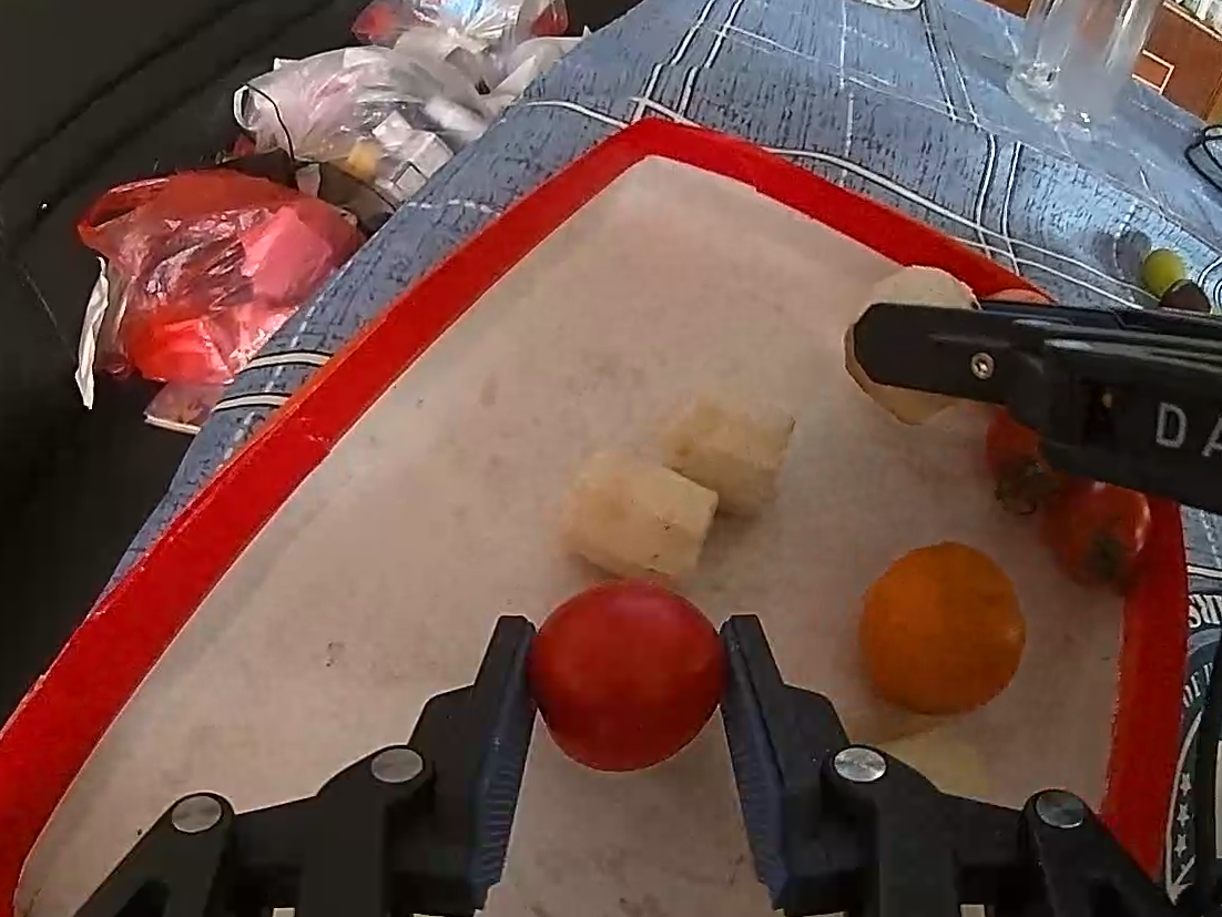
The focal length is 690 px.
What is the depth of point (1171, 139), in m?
0.41
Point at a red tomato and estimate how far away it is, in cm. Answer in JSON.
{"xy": [625, 664], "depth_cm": 10.1}
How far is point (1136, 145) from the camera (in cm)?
37.2
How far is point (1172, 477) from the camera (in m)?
0.07
